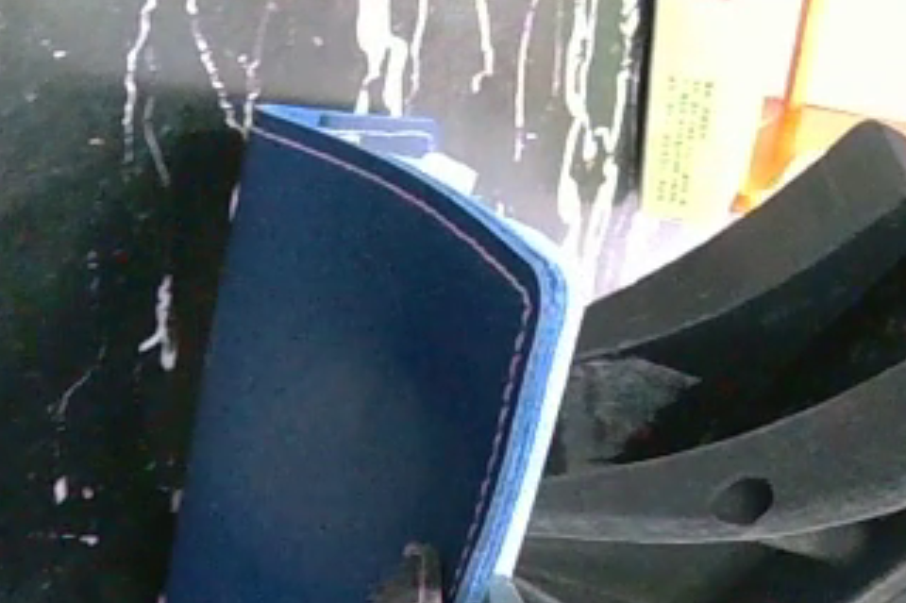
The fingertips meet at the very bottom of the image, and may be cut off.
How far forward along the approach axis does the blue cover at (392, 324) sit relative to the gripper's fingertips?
29 millimeters.
